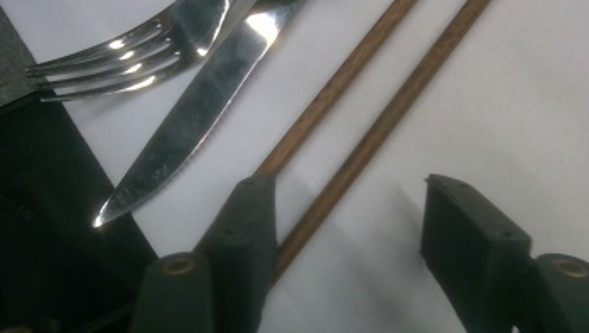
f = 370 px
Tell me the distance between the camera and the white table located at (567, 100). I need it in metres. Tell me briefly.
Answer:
Approximately 0.122 m.
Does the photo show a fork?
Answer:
Yes.
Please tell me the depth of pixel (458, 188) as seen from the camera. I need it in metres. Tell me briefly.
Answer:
Maybe 0.084 m.
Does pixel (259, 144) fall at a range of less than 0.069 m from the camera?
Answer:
No.
